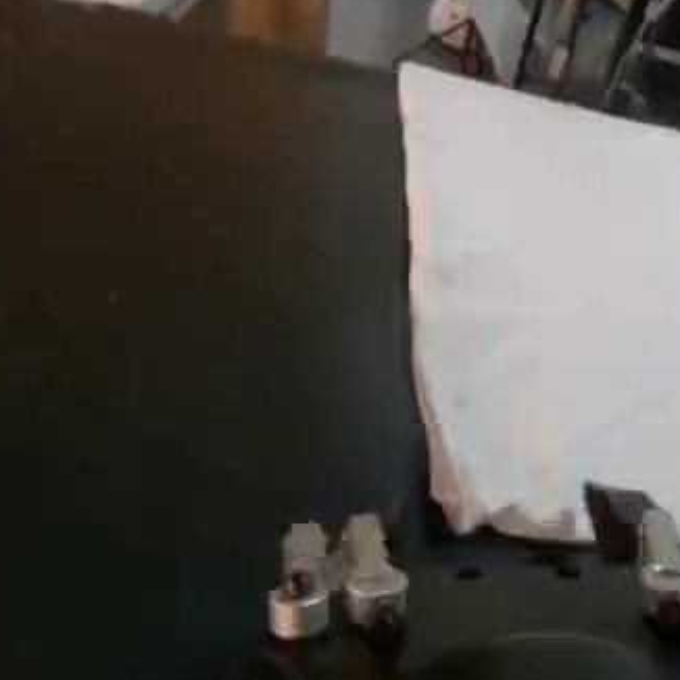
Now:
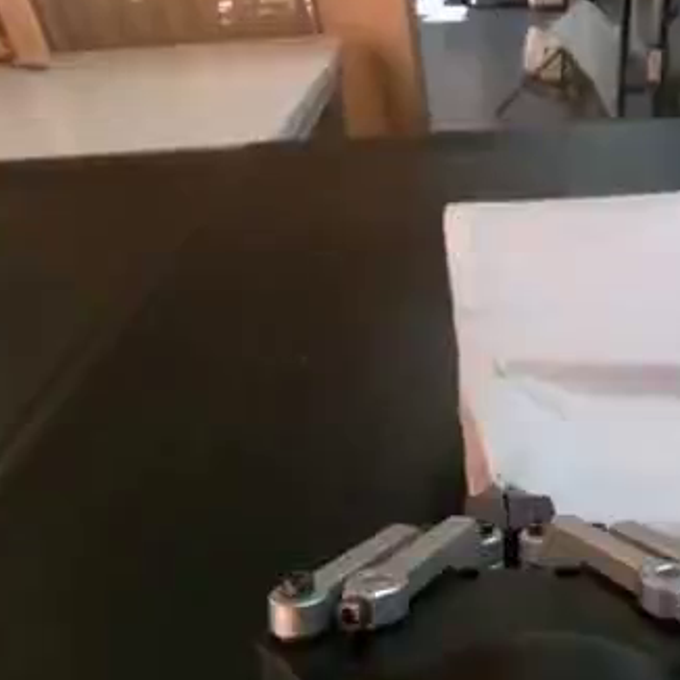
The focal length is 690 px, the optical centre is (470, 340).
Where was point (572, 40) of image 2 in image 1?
[481, 14]
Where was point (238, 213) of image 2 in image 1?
[66, 81]
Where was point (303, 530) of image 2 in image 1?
[60, 541]
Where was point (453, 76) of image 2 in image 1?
[354, 12]
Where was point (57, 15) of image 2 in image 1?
out of view
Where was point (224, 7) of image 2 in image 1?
out of view
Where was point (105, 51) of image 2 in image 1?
out of view
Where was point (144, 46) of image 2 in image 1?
out of view
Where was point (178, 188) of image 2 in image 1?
out of view
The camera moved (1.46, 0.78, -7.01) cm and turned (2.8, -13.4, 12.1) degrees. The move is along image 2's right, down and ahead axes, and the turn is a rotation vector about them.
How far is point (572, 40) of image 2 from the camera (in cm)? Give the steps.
Match in image 1: (481, 14)
Lens distortion: small
Without the rotation = (481, 14) rotated by (-2.8, 13.4, -12.1) degrees = (577, 36)
Shift in x = 577 - 572 = 5 px, too small to triangulate
Depth ~ 318.0 cm
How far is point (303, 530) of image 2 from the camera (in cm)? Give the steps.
Match in image 1: (60, 541)
Lens distortion: small
Without the rotation = (60, 541) rotated by (-2.8, 13.4, -12.1) degrees = (297, 617)
Shift in y = 617 - 530 = 87 px
Pixels from centre = 617 - 340 = 277 px
Depth = (focal length * move down - pixels from centre * move ahead) / shift = (690 * 0.78 - 277 * (-7.01)) / 87 = (538.2 - (-1941.77)) / 87 = 2479.97 / 87 = 28.5 cm
